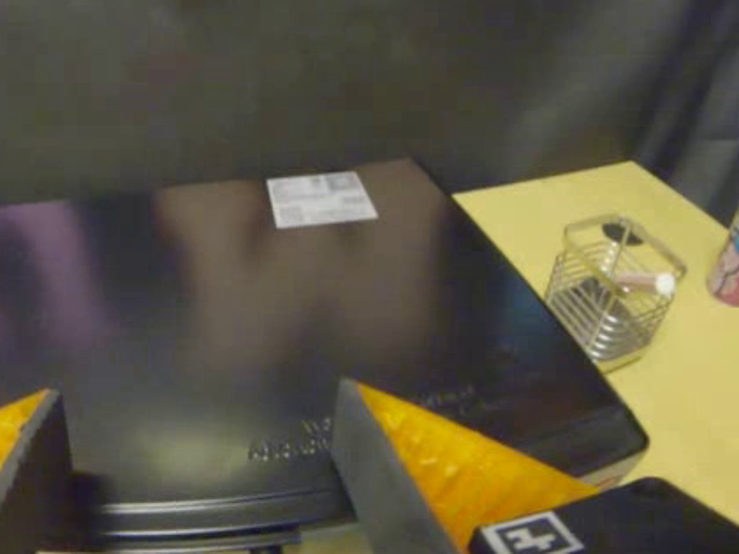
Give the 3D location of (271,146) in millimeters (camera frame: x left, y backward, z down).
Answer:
(101, -584, -156)

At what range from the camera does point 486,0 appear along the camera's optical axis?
1.748ft

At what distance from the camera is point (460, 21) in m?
0.541

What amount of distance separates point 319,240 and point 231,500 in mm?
133

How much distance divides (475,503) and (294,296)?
0.128 meters

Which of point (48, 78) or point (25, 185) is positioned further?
point (25, 185)

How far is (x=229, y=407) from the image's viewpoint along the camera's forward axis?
168 mm

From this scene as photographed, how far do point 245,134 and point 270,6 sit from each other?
0.156 meters

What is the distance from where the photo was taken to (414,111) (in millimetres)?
602

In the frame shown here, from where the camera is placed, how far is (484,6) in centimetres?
53.6

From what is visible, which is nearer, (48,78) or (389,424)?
(389,424)

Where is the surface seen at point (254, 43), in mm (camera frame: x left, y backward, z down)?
(103, -497, -254)

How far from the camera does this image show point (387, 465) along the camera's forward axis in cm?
11.4

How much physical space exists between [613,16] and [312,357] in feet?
2.088

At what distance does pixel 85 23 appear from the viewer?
1.430 ft

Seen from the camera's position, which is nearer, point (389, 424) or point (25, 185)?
point (389, 424)

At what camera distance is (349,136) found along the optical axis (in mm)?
601

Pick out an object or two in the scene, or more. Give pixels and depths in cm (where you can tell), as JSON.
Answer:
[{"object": "glossy black flat-topped toaster oven", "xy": [169, 320], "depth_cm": 19.7}, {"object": "clear wire-framed square holder", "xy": [613, 287]}, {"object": "white label sticker", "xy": [321, 199], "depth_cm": 26.8}]
